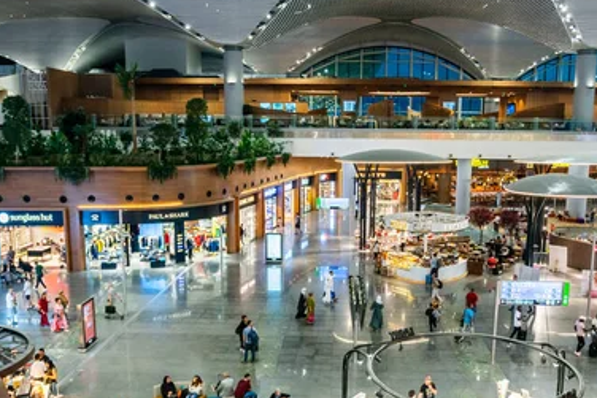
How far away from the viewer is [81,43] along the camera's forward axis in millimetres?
55042

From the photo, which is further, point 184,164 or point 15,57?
point 15,57

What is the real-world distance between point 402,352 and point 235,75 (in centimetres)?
2867

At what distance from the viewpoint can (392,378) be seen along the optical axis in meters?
14.0

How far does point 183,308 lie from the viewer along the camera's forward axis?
66.1 feet

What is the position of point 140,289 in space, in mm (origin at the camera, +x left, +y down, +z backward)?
(5954, 3448, -22907)

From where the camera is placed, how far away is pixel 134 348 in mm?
16349

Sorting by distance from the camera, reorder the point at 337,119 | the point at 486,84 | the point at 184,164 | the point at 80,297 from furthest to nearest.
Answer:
the point at 486,84
the point at 337,119
the point at 184,164
the point at 80,297

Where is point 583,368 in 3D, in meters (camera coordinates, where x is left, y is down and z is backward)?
(-7.26, 4.33, -14.61)

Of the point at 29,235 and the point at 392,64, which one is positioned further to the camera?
the point at 392,64

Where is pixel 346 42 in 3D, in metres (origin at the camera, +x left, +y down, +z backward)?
(-4.70, -14.99, -57.87)

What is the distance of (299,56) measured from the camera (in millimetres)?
59424

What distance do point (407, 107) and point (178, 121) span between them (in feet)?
102

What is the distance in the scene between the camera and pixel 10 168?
82.5 ft

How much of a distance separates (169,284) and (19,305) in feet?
17.1

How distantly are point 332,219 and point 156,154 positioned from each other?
17.4m

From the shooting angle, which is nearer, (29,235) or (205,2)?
(29,235)

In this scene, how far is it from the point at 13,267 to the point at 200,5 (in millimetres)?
18911

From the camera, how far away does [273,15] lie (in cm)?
3728

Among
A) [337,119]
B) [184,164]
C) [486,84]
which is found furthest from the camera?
[486,84]

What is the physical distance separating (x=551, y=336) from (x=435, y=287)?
4084 millimetres

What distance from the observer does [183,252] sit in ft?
89.8

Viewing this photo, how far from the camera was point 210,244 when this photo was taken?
29.3m
